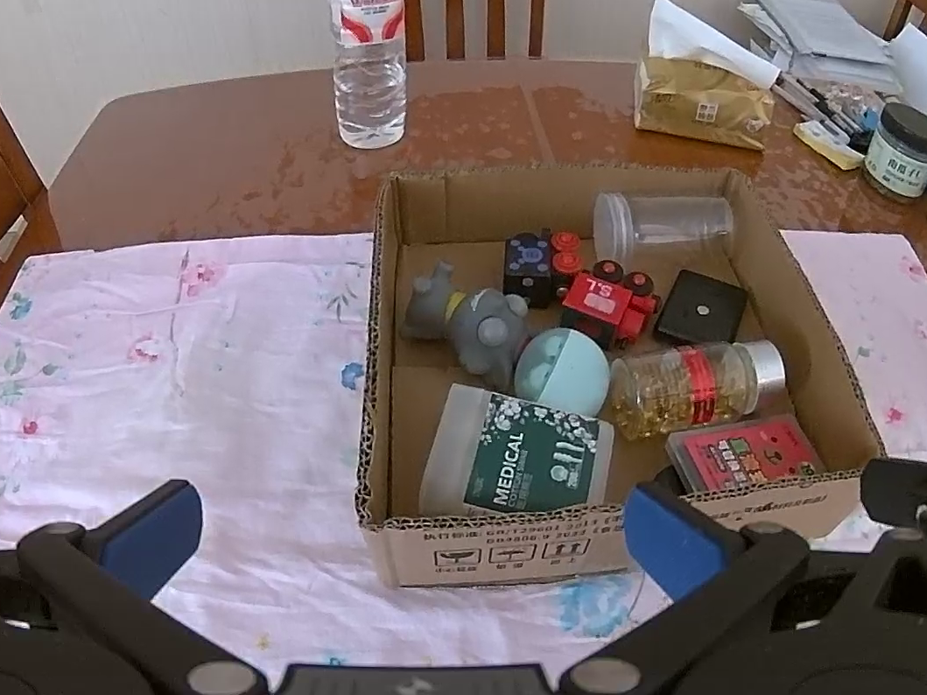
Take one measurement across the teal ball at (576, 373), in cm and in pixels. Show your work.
Physical size ≈ 5.0 cm
Endpoints: (520, 356), (609, 383)
Size in the image = √((609 − 520)² + (383 − 356)²) = 93 px
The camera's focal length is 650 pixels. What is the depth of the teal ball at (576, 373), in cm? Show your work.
Depth = focal length × physical size / size in the image = 650 × 5.0 / 93 = 34.9 cm
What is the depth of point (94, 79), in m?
1.27
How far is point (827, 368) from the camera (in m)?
0.30
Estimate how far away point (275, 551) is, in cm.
31.8
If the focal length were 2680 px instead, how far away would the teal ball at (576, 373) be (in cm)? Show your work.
Depth = focal length × physical size / size in the image = 2680 × 5.0 / 93 = 144.1 cm
